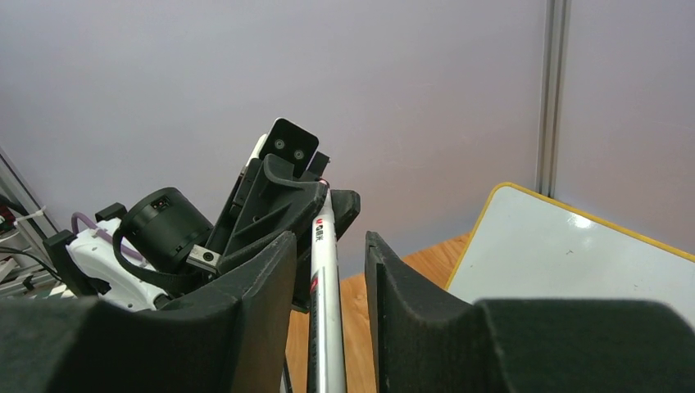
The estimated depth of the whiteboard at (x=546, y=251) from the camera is 0.44m.
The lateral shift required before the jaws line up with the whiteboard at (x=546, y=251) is 0.26m to the right.
